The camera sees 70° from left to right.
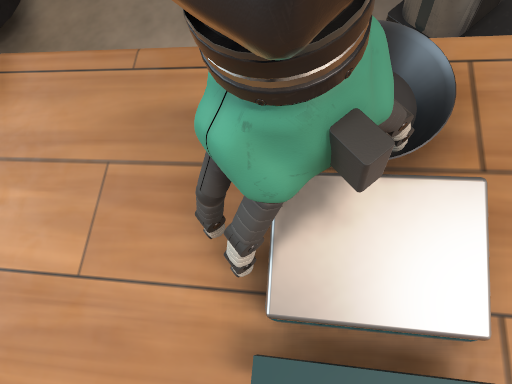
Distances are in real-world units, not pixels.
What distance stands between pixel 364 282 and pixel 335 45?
6.51 inches

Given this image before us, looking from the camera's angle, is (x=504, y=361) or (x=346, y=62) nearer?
(x=346, y=62)

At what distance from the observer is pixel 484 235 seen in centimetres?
22.0

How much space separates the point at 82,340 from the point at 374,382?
0.23 metres

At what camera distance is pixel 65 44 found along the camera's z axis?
154.6 centimetres

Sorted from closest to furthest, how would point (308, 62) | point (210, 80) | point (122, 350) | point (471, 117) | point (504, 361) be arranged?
1. point (308, 62)
2. point (210, 80)
3. point (504, 361)
4. point (122, 350)
5. point (471, 117)

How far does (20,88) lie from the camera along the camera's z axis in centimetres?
41.0

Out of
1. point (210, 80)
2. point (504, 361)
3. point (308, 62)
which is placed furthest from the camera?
point (504, 361)

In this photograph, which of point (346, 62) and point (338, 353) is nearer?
point (346, 62)

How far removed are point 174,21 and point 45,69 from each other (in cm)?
121.8

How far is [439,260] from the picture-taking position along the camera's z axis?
22.2cm

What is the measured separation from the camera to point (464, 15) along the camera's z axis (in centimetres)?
99.0

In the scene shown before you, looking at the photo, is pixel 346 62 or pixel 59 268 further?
pixel 59 268

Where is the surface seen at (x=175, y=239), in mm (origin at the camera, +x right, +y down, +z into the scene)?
(-69, 41, 316)

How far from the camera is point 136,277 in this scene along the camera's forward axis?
309 millimetres

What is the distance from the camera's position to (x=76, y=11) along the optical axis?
1.61 metres

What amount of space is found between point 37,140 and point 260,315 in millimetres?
290

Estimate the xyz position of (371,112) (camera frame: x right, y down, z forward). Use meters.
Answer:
(0.048, -0.033, 0.152)

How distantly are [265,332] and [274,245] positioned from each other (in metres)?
0.08

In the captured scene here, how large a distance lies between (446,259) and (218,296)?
16.7cm

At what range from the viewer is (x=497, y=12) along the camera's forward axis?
3.540ft

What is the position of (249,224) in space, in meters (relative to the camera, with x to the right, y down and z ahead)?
(-0.003, 0.017, 0.194)

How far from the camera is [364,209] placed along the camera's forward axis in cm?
23.4
